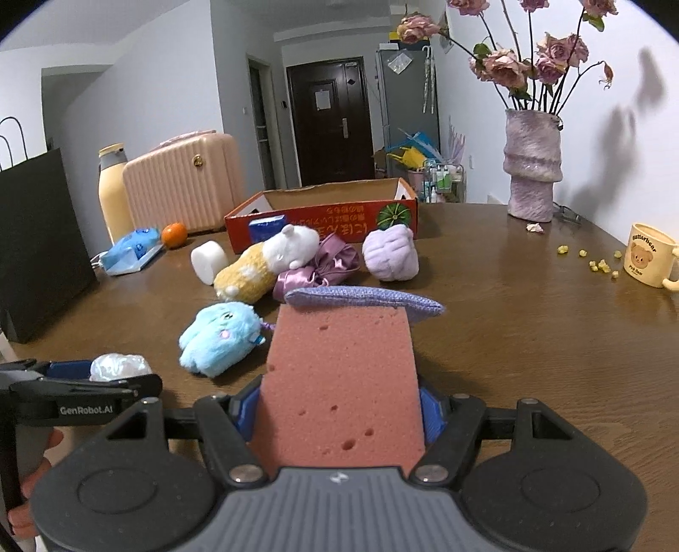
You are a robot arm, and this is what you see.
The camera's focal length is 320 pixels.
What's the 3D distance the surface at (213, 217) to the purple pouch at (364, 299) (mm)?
Somewhere around 638 mm.
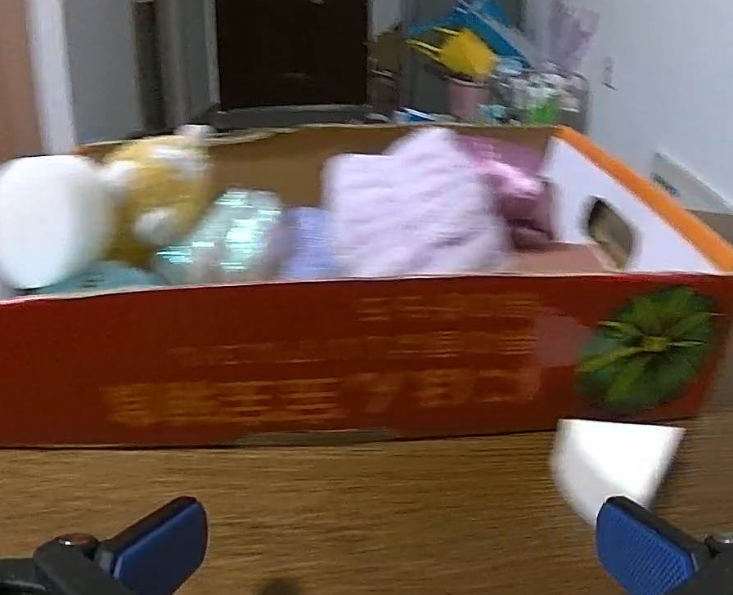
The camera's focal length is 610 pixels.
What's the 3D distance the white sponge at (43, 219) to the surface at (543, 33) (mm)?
Somewhere around 2380 mm.
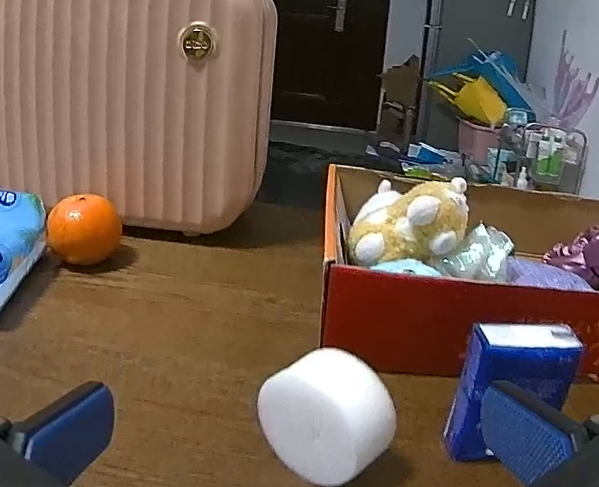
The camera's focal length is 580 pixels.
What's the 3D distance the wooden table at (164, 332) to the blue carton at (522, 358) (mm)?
Somewhere around 229 mm.
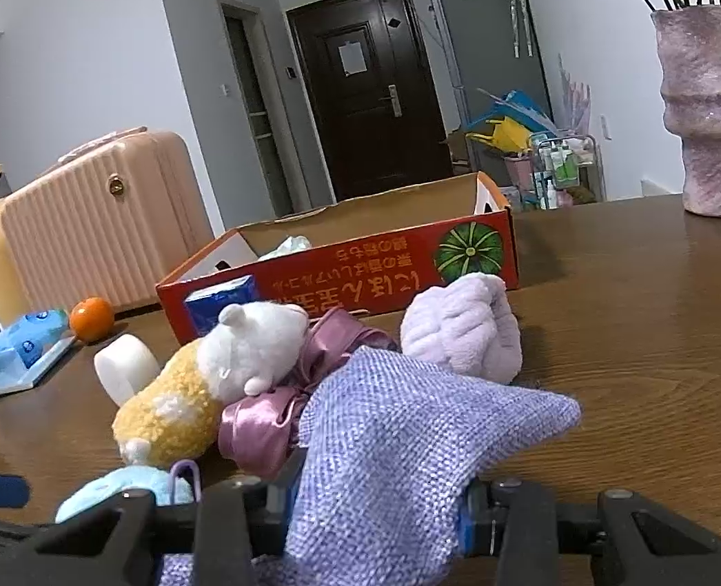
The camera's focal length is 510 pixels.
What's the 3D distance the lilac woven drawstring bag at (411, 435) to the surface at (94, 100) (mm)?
Somewhere around 3375 mm.
